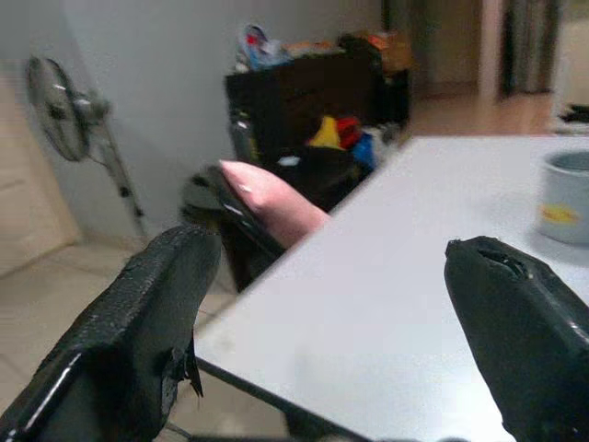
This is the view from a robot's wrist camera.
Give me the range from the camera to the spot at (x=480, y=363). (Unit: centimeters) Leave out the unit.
8.5
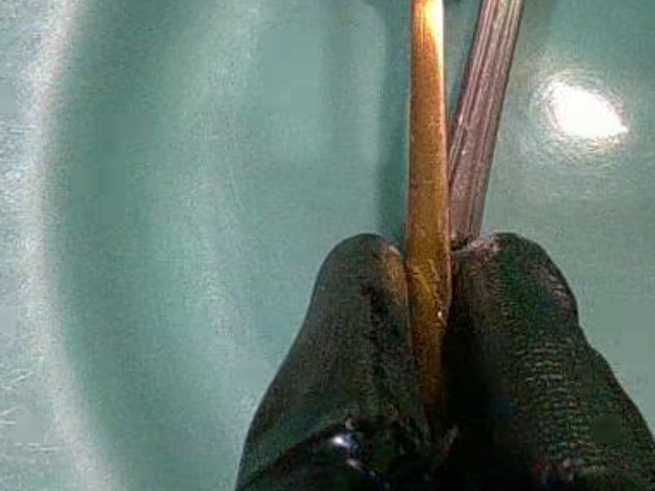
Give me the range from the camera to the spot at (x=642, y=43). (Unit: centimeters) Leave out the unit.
10.4
